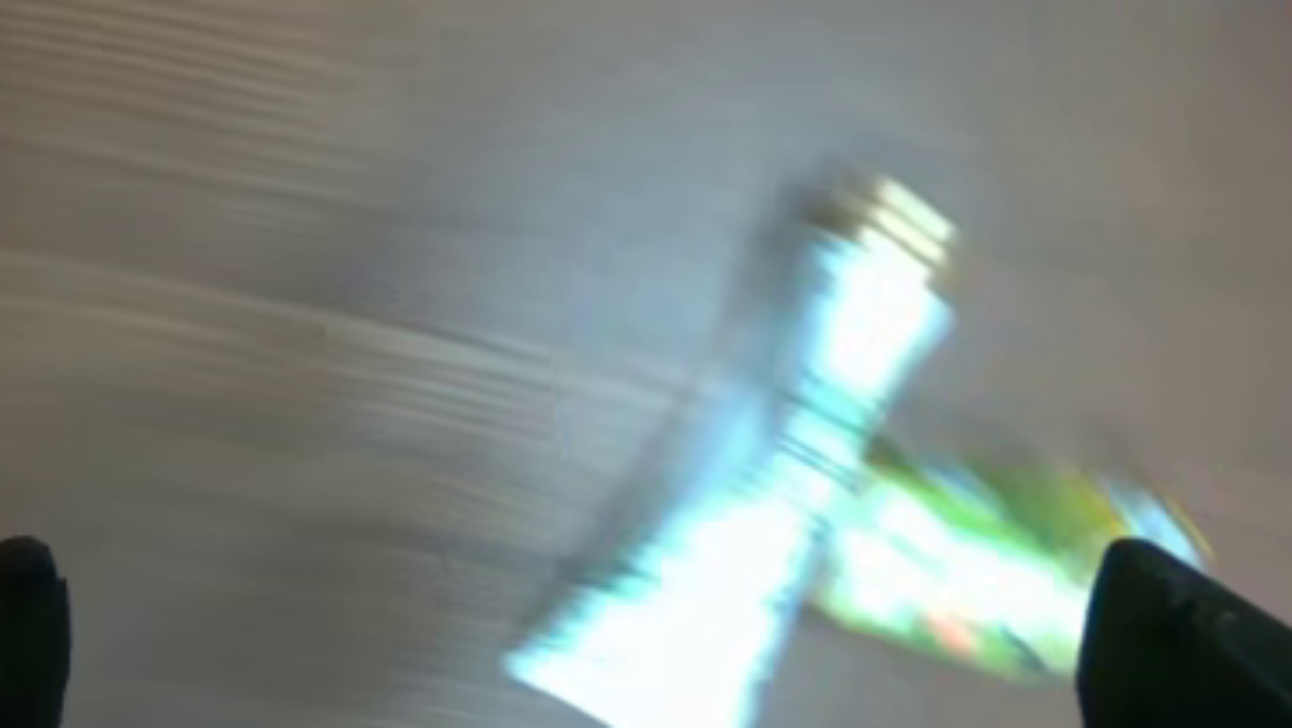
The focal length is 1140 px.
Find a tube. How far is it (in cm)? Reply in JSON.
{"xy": [656, 649], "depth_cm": 39.3}
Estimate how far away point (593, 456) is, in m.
0.423
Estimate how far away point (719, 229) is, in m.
0.441
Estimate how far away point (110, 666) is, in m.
0.398
